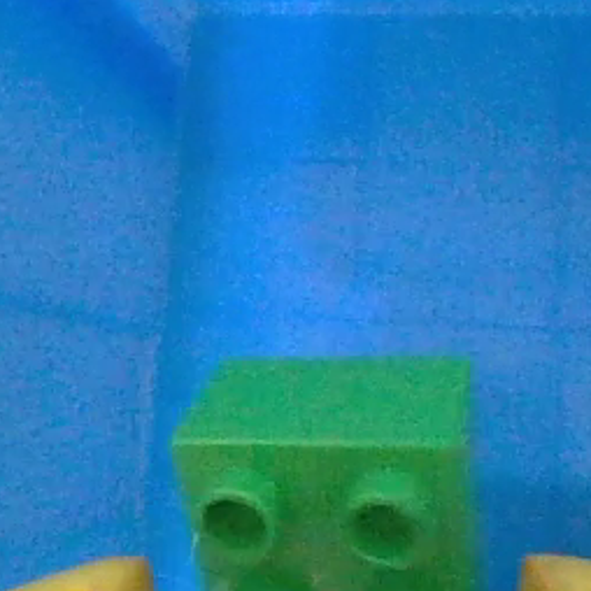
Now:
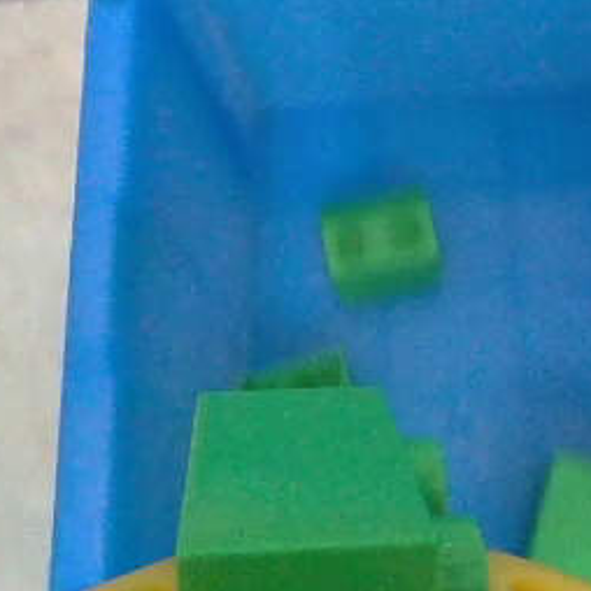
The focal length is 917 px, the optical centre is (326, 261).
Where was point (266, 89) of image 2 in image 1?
out of view
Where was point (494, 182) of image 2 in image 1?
[546, 161]
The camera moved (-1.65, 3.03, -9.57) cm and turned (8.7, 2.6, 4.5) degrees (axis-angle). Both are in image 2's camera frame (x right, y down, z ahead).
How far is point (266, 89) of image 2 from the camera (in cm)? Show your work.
Same point in image 1: out of view, so can't triangulate
Estimated depth ≈ 29.4 cm
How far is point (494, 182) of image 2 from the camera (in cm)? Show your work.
Same point in image 1: (546, 161)
Lens distortion: small
Without the rotation = (546, 161) rotated by (-8.7, -2.6, -4.5) degrees = (498, 286)
Parallax in y = 286 − 182 = 104 px
Pixels from centre = 286 − 261 = 25 px
Depth = (focal length × move down − pixels from centre × move ahead) / parallax = (917 × 3.03 − 25 × (-9.57)) / 104 = (2778.51 − (-239.25)) / 104 = 3017.76 / 104 = 29.0 cm
